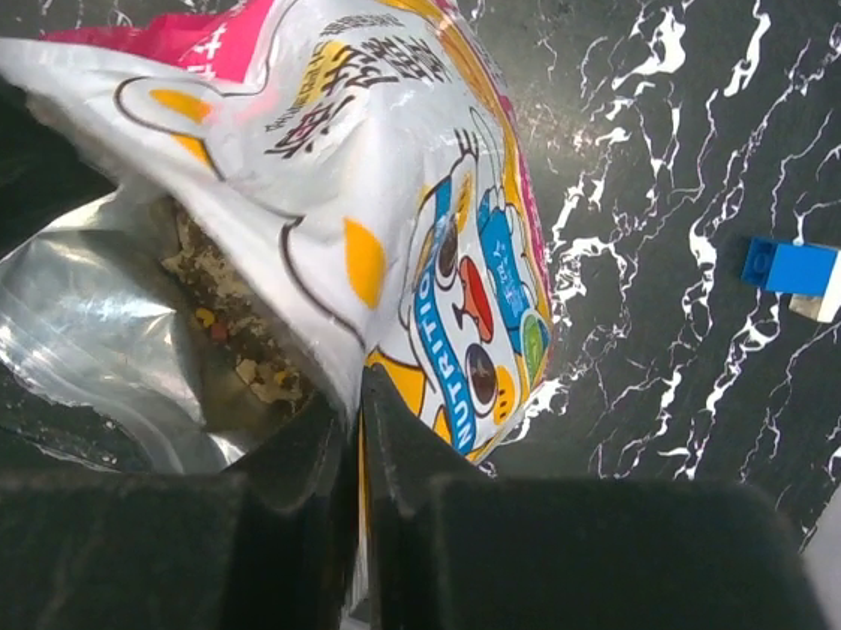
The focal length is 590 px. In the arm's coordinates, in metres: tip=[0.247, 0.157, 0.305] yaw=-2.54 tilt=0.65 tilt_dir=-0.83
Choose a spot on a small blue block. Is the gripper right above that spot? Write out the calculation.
Small blue block: at (775, 267)
Where the gripper would land: (401, 240)
Offset right in the picture ~ 0.249 m
Offset up in the picture ~ -0.008 m
Picture right, in the arm's axes = (cos(yaw), sin(yaw)) = (cos(-2.54), sin(-2.54)) = (-0.824, -0.566)
Picture up, in the arm's axes = (-sin(yaw), cos(yaw)) = (0.566, -0.824)
Move = offset right * picture right + offset up * picture up = 0.249 * (-0.824, -0.566) + (-0.008) * (0.566, -0.824) = (-0.210, -0.134) m
Goal = tip + move = (0.247, 0.157) + (-0.210, -0.134) = (0.037, 0.023) m
Distance to move = sqrt((-0.210)**2 + (-0.134)**2) = 0.249 m
Lined up (within 0.02 m)? 0.249 >= 0.02, so no
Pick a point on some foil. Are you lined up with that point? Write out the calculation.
Foil: at (81, 312)
Where the gripper would land: (401, 240)
Offset right in the picture ~ -0.096 m
Offset up in the picture ~ 0.005 m (as if seen from straight overhead; perspective puts the point's pixel below the landing spot)
Picture right, in the arm's axes = (cos(yaw), sin(yaw)) = (cos(-2.54), sin(-2.54)) = (-0.824, -0.566)
Picture up, in the arm's axes = (-sin(yaw), cos(yaw)) = (0.566, -0.824)
Move = offset right * picture right + offset up * picture up = -0.096 * (-0.824, -0.566) + 0.005 * (0.566, -0.824) = (0.082, 0.050) m
Goal = tip + move = (0.247, 0.157) + (0.082, 0.050) = (0.329, 0.207) m
Distance to move = sqrt(0.082**2 + 0.050**2) = 0.096 m
Lined up (within 0.02 m)? 0.096 >= 0.02, so no
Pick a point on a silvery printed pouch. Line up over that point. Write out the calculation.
Silvery printed pouch: at (373, 177)
Where the gripper would land: (401, 240)
Offset right in the picture ~ 0.004 m
Offset up in the picture ~ 0.050 m
Picture right, in the arm's axes = (cos(yaw), sin(yaw)) = (cos(-2.54), sin(-2.54)) = (-0.824, -0.566)
Picture up, in the arm's axes = (-sin(yaw), cos(yaw)) = (0.566, -0.824)
Move = offset right * picture right + offset up * picture up = 0.004 * (-0.824, -0.566) + 0.050 * (0.566, -0.824) = (0.025, -0.043) m
Goal = tip + move = (0.247, 0.157) + (0.025, -0.043) = (0.272, 0.114) m
Distance to move = sqrt(0.025**2 + (-0.043)**2) = 0.050 m
Lined up to begin with (within 0.02 m)? 0.050 >= 0.02, so no
